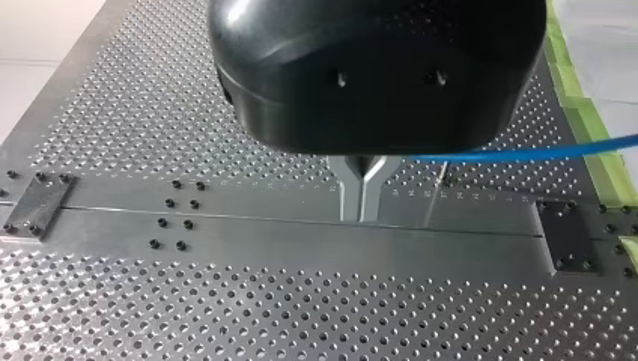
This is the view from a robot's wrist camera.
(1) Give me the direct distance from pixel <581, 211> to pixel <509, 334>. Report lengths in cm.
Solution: Around 20 centimeters.
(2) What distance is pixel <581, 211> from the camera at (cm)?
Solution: Estimated at 56 centimeters.
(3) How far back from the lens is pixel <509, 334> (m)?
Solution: It's 0.46 meters away.
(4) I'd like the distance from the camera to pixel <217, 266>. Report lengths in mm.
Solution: Roughly 504 millimeters from the viewpoint.
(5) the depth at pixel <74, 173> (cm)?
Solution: It's 59 centimeters away.
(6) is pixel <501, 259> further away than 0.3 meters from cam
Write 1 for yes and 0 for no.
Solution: 1
